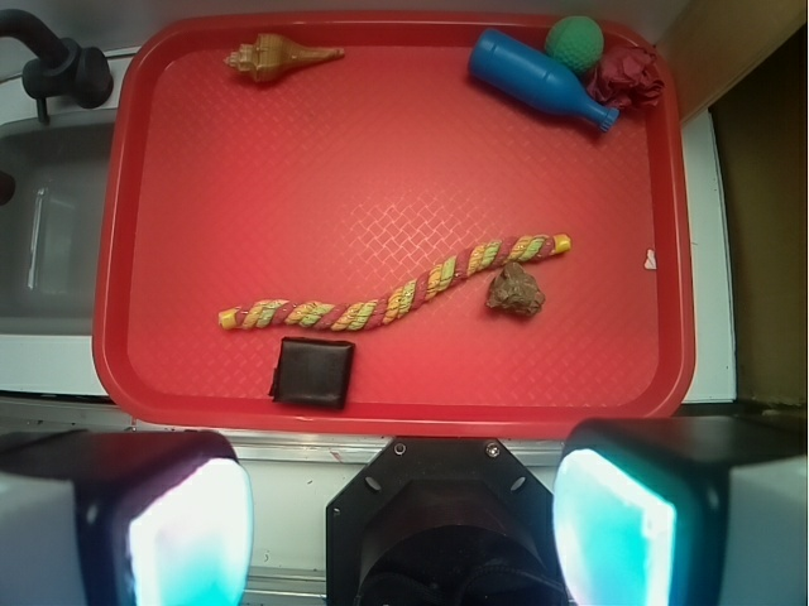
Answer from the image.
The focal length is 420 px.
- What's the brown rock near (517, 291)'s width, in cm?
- 3.6 cm
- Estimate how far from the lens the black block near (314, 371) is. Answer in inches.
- 10.7 in
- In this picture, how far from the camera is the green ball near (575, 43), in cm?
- 27.6 cm
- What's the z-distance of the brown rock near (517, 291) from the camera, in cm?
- 27.3 cm
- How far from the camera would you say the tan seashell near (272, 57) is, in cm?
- 30.1 cm
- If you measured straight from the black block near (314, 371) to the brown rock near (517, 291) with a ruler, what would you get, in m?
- 0.143 m
